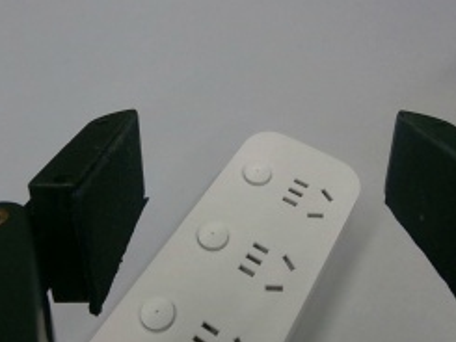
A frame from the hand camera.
Sweeping your eyes across from the left edge, would the round button located at x=157, y=311 be seen before or after the midpoint?
before

Which side border of the image, left or right, has less space between it and the round button located at x=157, y=311?
left

